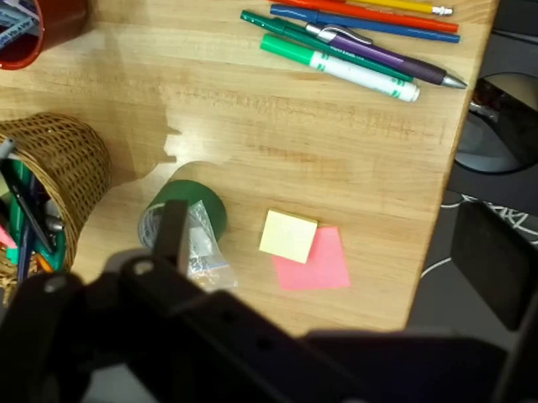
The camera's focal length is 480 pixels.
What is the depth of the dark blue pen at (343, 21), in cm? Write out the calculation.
Physical span ≈ 15.1 cm
Edges: (270, 9), (458, 41)
Span in the image = √((458 - 270)² + (41 - 9)²) = 191 px
Depth = focal length × physical span / span in the image = 480 × 15.1 / 191 = 37.9 cm
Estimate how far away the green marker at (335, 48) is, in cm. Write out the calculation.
Physical span ≈ 15.2 cm
Edges: (241, 12), (412, 78)
Span in the image = √((412 - 241)² + (78 - 12)²) = 183 px
Depth = focal length × physical span / span in the image = 480 × 15.2 / 183 = 39.9 cm
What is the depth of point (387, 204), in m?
0.461
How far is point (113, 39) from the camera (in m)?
0.457
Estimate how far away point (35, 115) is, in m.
0.500
